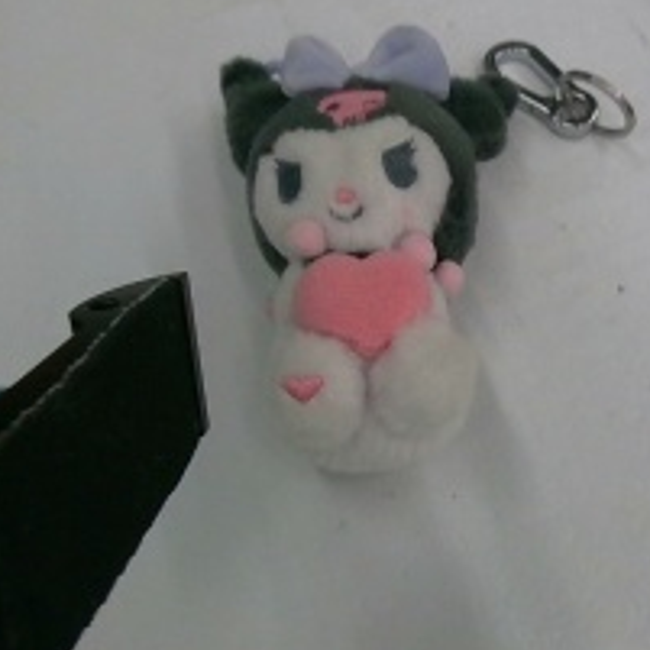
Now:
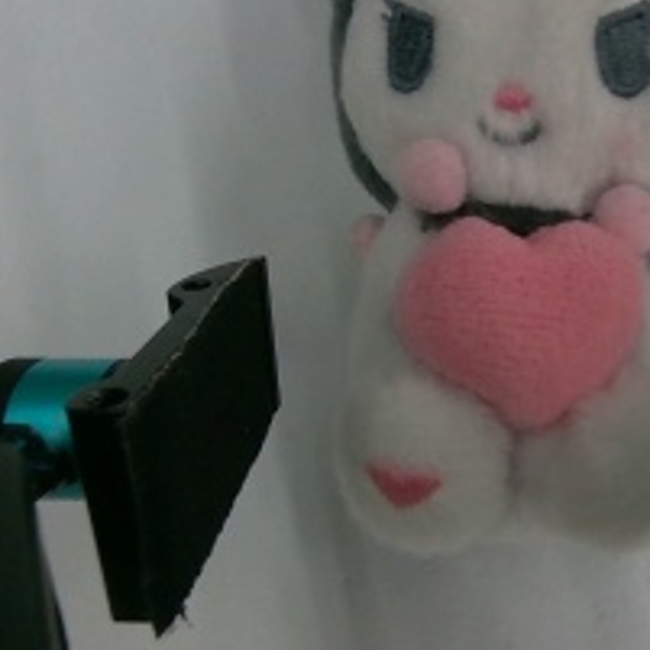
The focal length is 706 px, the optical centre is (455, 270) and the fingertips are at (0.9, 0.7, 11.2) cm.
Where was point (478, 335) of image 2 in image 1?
[335, 300]
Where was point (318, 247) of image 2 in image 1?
[244, 334]
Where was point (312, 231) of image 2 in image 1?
[239, 325]
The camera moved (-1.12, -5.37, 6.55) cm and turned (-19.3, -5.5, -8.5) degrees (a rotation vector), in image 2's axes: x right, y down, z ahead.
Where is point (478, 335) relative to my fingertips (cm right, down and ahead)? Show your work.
In image 1: (335, 300)
Lens distortion: small
Corrected for the turn = (335, 300) rotated by (19.3, 5.5, 8.5) degrees = (415, 44)
Shift in y = 44 - 335 = -291 px
Pixels from centre = 44 - 270 = -226 px
Depth = (focal length · move down - pixels from centre · move ahead) / shift = (706 · (-5.37) - (-226) · 6.55) / (-291) = (-3791.22 - (-1480.3)) / (-291) = -2310.92 / (-291) = 7.9 cm
Right of the camera = (x - centre x) · depth / focal length = (478 - 455) · 7.9 / 706 = 0.3 cm
Down from the camera = (y - centre y) · depth / focal length = (335 - 270) · 7.9 / 706 = 0.7 cm
From the fingertips = (right, down, depth) - fingertips = (0.3, 0.7, 7.9) - (0.9, 0.7, 11.2) = (-0.6, 0.0, -3.3) cm
Would closing now pinch that exact spot? maybe
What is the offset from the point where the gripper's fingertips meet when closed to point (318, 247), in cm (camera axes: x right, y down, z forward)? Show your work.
In image 1: (244, 334)
Lens distortion: small
Corrected for the turn = (244, 334) rotated by (19.3, 5.5, 8.5) degrees = (321, 67)
Shift in y = 67 - 247 = -180 px
Pixels from centre = 67 - 270 = -203 px
Depth = (focal length · move down - pixels from centre · move ahead) / shift = (706 · (-5.37) - (-203) · 6.55) / (-180) = (-3791.22 - (-1329.65)) / (-180) = -2461.57 / (-180) = 13.7 cm
Right of the camera = (x - centre x) · depth / focal length = (318 - 455) · 13.7 / 706 = -2.7 cm
Down from the camera = (y - centre y) · depth / focal length = (247 - 270) · 13.7 / 706 = -0.4 cm
From the fingertips = (right, down, depth) - fingertips = (-2.7, -0.4, 13.7) - (0.9, 0.7, 11.2) = (-3.6, -1.1, 2.5) cm
Would closing now pinch that exact spot? no
